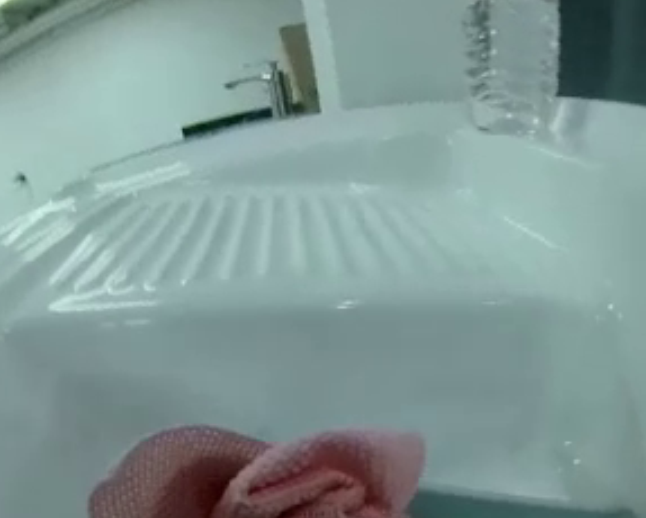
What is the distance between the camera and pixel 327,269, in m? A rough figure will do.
The camera is 0.17 meters from pixel 327,269.
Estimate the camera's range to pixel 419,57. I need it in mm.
I'd estimate 354 millimeters.
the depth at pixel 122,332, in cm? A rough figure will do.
Looks like 13 centimeters.
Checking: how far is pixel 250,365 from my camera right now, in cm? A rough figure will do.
13 centimeters.
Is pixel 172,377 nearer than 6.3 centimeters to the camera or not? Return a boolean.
False
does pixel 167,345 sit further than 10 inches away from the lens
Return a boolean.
False
